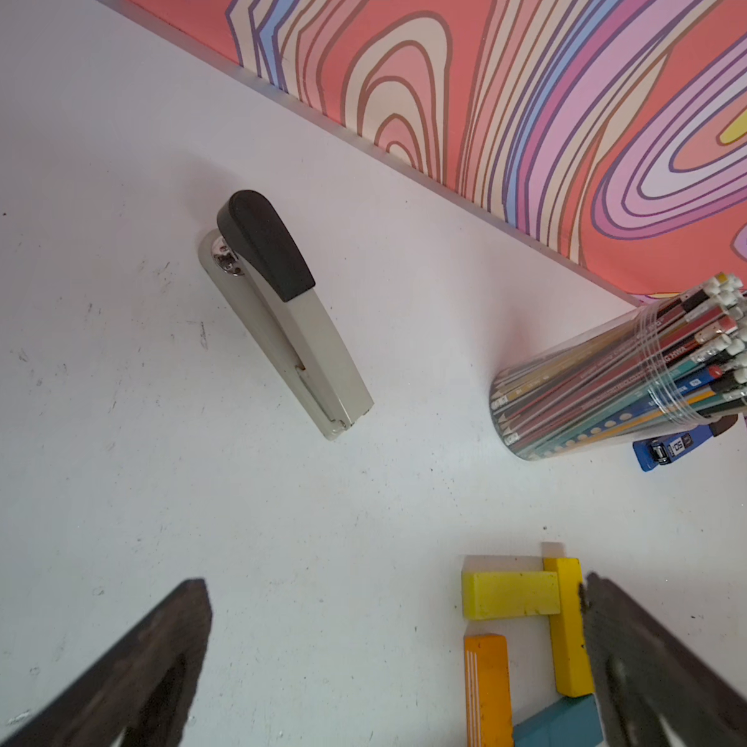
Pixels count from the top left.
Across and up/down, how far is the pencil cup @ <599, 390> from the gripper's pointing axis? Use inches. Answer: 5.6 inches right, 2.2 inches down.
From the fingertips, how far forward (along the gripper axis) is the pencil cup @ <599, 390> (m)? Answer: 0.190 metres.
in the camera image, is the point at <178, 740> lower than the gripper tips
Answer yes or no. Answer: Yes.
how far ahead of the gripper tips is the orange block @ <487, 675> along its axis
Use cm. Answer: 9.8 centimetres.
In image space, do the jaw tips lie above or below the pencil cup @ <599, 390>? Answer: Below.
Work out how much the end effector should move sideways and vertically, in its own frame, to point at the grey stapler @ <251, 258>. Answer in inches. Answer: 3.2 inches left, 1.3 inches up.
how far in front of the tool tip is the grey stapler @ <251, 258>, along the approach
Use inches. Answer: 6.9 inches.
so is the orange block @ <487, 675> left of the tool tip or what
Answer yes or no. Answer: No.
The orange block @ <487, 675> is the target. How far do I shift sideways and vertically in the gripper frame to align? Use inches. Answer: 2.5 inches right, 8.1 inches down.
